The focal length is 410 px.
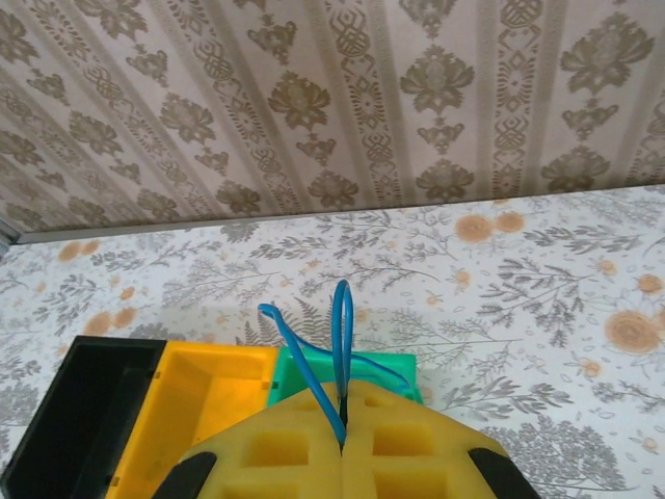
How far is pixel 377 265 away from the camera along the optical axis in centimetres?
47.7

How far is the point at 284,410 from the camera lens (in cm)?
7.7

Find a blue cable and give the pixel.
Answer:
[339, 322]

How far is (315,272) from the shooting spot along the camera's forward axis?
49.5 cm

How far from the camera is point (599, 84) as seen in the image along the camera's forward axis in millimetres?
367

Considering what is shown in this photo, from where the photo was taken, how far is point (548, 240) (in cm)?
43.7

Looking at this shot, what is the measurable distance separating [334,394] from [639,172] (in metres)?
0.502

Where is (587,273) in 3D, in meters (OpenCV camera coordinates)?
(0.253, 0.025, 0.404)

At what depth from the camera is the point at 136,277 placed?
57.3 cm

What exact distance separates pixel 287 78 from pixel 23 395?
1.659ft

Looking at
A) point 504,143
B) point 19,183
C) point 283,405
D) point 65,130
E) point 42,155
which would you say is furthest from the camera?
point 19,183

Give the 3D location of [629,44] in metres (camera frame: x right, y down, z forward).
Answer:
(0.246, -0.171, 0.336)

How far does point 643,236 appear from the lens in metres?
0.410

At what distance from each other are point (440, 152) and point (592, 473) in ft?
1.081

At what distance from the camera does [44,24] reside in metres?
0.395

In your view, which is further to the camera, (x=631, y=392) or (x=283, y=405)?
(x=631, y=392)

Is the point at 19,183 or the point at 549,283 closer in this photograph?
the point at 549,283

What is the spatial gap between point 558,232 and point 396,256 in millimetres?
178
